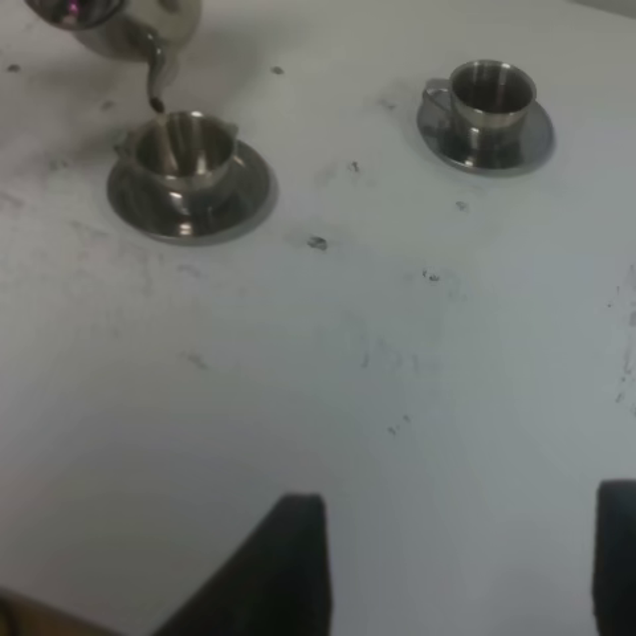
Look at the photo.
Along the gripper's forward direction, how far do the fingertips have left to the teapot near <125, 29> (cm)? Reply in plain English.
Estimated 36.4 centimetres.
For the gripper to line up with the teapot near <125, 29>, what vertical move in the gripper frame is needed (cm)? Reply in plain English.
4.9 centimetres up in the wrist view.
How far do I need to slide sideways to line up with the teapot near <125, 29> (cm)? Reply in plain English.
About 15.2 centimetres left, I think.
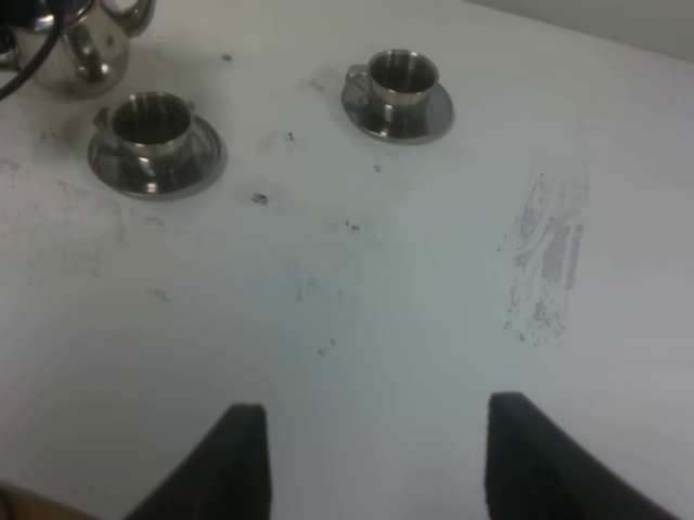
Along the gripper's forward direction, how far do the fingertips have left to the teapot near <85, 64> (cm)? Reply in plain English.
Estimated 38.4 centimetres.
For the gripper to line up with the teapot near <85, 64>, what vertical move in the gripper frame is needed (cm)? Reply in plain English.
2.1 centimetres up in the wrist view.
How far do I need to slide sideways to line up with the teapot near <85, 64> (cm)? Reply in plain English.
About 17.3 centimetres left, I think.
